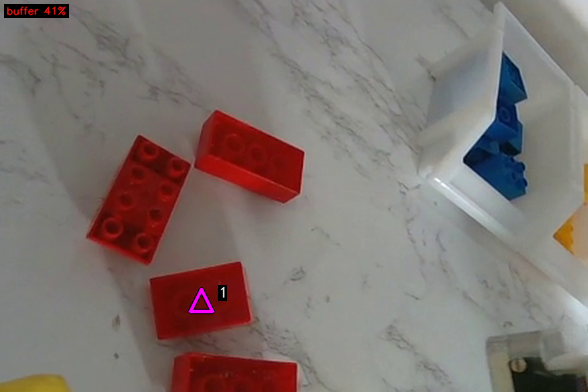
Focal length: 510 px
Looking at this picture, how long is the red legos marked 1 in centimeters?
Approximately 4.9 cm
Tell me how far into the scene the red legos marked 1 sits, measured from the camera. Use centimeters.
Approximately 25.7 cm
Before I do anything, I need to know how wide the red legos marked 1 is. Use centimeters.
Approximately 3.3 cm
